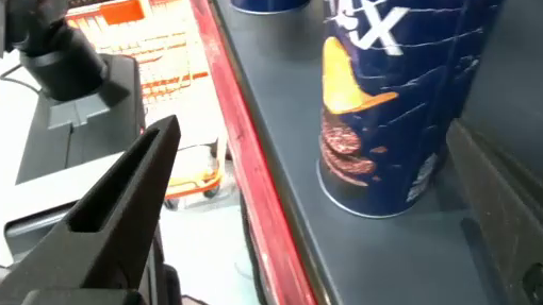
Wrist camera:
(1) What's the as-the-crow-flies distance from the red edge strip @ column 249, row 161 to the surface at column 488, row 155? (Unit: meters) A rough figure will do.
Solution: approximately 0.17 meters
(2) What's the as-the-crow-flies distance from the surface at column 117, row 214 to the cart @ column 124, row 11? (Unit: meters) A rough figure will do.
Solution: approximately 0.71 meters
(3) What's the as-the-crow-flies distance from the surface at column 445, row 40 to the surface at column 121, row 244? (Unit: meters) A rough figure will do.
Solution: approximately 0.11 meters
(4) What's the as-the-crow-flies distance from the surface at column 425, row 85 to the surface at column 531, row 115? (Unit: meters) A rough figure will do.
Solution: approximately 0.17 meters
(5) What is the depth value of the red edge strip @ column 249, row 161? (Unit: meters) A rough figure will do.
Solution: approximately 0.24 meters
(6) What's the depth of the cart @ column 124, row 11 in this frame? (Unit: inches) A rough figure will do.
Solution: approximately 27 inches
